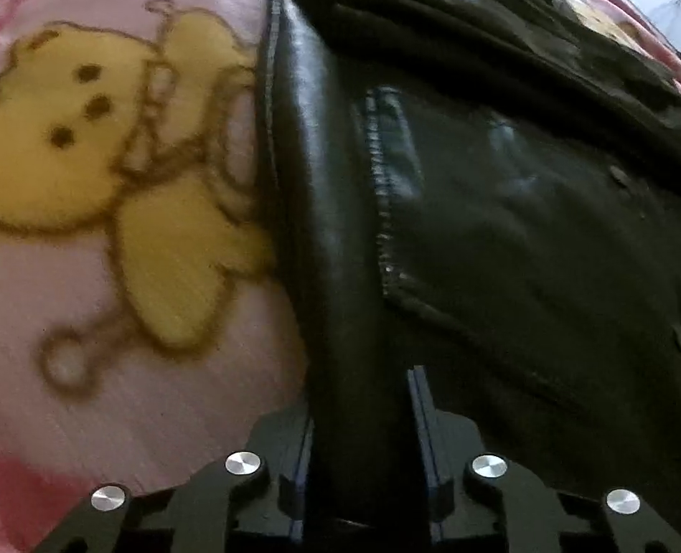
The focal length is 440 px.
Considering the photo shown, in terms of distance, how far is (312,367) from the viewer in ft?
0.367

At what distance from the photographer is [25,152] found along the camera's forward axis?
5.15 inches

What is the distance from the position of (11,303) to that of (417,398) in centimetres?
11.9

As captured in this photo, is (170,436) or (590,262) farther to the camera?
(590,262)

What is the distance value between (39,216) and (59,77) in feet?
0.271

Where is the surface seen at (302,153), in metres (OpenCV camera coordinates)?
(-0.013, -0.042, 0.147)

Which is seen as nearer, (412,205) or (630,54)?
(412,205)

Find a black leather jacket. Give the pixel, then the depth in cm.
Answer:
(508, 207), 18.0 cm

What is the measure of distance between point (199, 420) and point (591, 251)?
0.585 feet

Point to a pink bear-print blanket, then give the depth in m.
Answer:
(5,221), 0.115 m

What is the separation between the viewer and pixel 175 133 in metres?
0.159

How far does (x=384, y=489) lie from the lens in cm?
9.8

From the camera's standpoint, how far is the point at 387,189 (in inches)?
6.45

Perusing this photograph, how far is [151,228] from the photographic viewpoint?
5.34 inches

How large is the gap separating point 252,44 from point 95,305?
158 mm

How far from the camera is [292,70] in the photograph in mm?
169

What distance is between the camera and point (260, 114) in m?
0.170

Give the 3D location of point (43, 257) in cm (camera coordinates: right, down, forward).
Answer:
(-9.3, -0.6, 11.6)

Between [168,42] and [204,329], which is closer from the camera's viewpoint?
[204,329]
